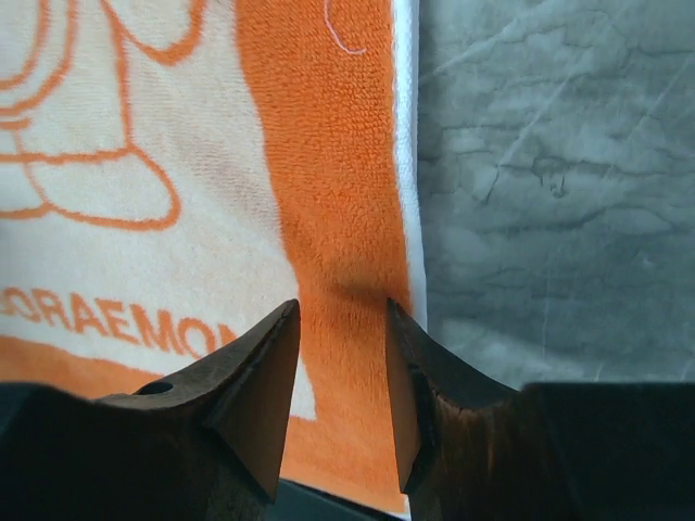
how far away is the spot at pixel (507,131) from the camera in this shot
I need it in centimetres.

12.1 centimetres

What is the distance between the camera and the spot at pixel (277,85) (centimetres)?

13.2 centimetres

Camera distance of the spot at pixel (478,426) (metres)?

0.044 metres

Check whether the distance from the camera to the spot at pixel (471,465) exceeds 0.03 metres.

Yes

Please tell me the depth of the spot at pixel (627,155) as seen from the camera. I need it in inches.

4.4 inches

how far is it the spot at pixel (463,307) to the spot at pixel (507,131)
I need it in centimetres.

6.3 centimetres

